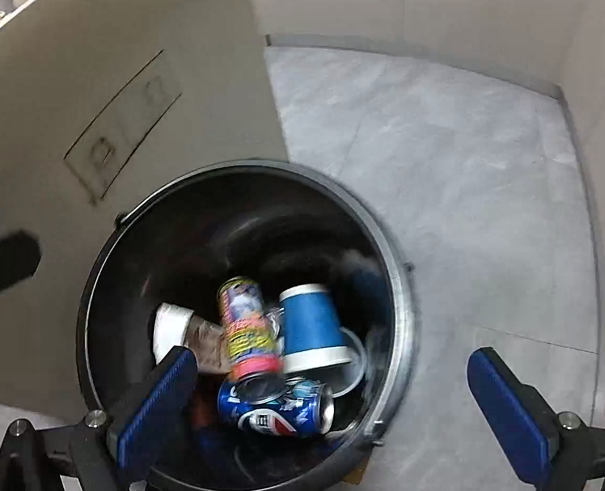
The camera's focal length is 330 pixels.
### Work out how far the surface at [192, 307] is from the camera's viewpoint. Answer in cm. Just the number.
33.6

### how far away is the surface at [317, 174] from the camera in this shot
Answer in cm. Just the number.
22.8

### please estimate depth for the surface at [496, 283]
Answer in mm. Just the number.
827

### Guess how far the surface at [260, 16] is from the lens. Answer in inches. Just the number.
58.6

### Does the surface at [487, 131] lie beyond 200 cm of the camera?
no

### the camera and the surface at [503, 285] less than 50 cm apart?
no

